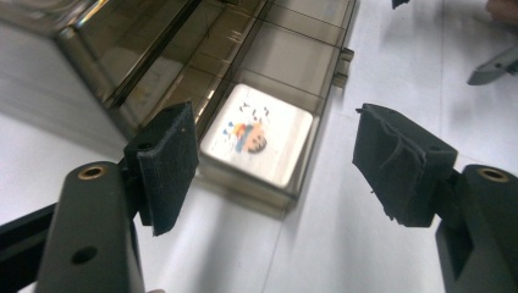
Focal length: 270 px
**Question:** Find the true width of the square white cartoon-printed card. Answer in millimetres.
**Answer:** 58

